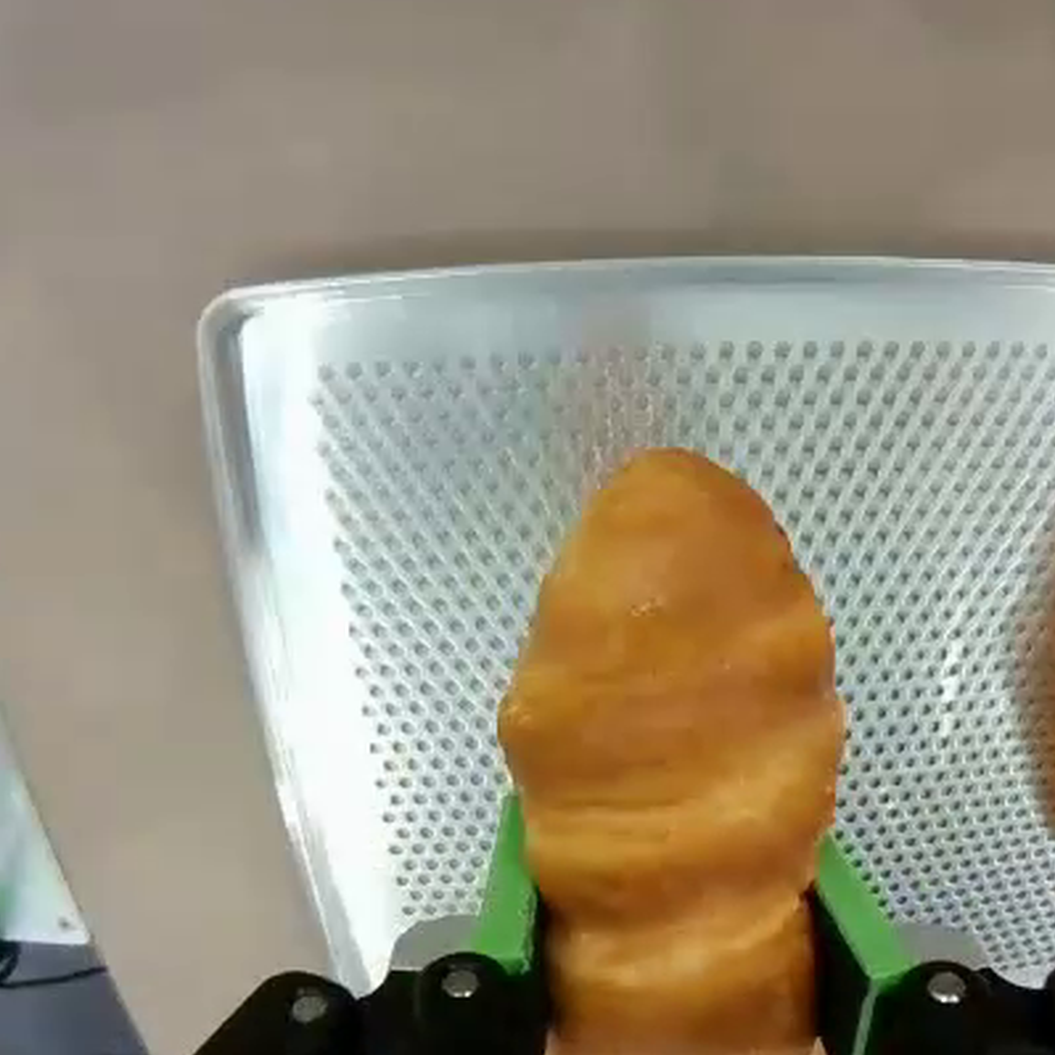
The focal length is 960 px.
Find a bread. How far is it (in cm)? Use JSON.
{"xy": [670, 725], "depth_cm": 11.1}
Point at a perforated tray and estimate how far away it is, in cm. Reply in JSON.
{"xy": [950, 427], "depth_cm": 28.3}
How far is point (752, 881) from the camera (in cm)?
11.2
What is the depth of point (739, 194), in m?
0.252
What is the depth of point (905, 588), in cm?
30.1
